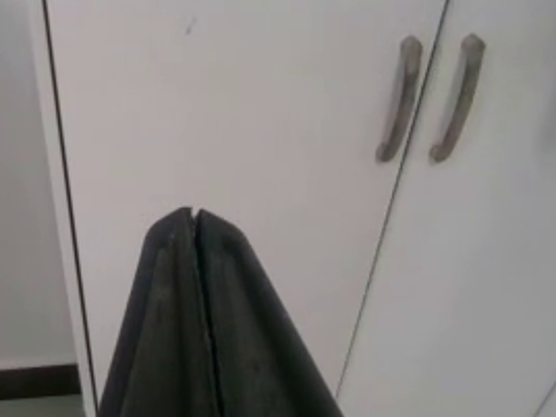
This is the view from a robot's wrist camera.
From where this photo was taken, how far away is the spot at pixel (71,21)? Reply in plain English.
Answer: The camera is 388 mm from the spot at pixel (71,21).
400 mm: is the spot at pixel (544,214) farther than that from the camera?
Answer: yep
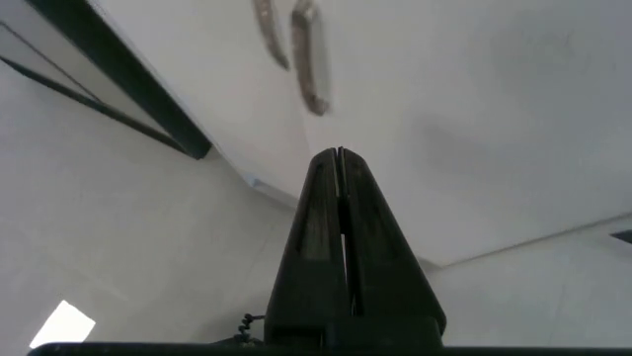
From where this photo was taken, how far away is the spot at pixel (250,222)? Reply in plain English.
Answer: The camera is 880 mm from the spot at pixel (250,222).
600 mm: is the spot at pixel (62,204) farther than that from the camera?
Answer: yep
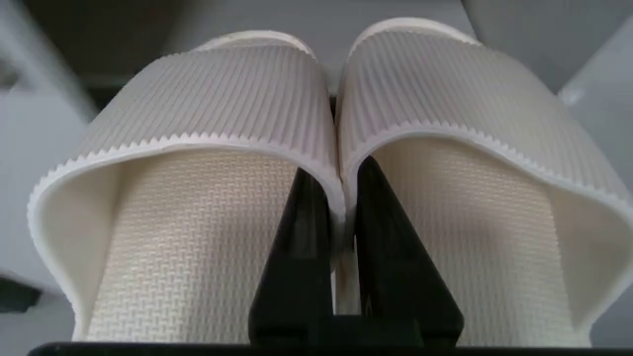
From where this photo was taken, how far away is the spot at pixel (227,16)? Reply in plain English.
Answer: The camera is 375 mm from the spot at pixel (227,16).
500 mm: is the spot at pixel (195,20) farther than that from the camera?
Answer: nope
